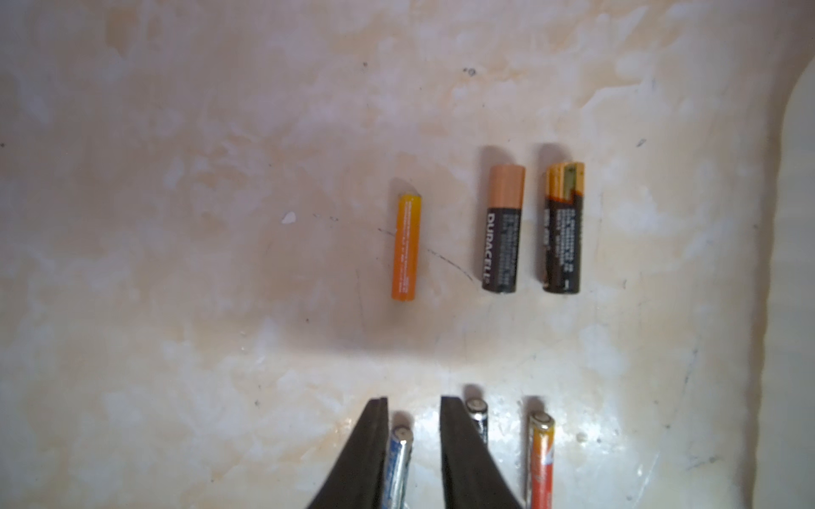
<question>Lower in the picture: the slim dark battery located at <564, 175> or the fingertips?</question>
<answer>The fingertips.</answer>
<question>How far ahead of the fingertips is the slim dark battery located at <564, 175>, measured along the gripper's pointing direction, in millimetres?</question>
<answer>51 millimetres.</answer>
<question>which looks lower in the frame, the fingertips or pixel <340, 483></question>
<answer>Pixel <340, 483>.</answer>
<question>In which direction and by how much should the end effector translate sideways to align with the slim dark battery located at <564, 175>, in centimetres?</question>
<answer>Right 6.1 centimetres.</answer>
